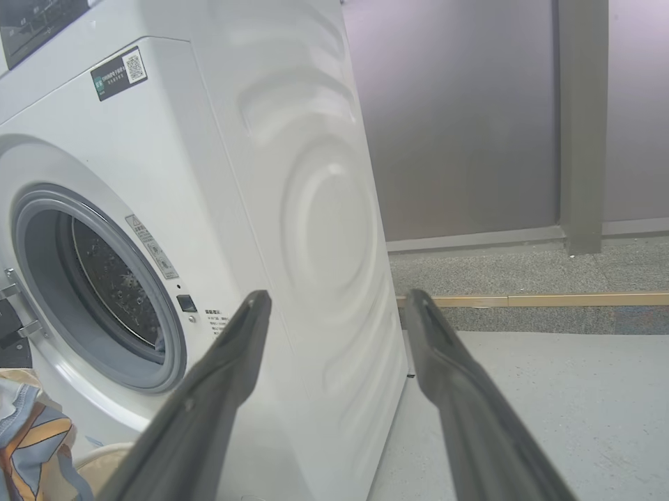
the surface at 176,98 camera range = 0.288 m
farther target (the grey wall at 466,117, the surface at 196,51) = the grey wall at 466,117
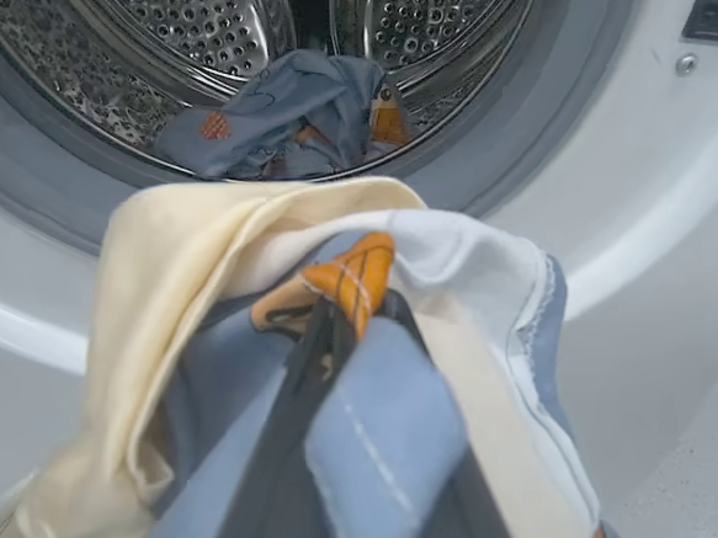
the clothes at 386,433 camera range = 0.076 m
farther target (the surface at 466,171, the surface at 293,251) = the surface at 466,171
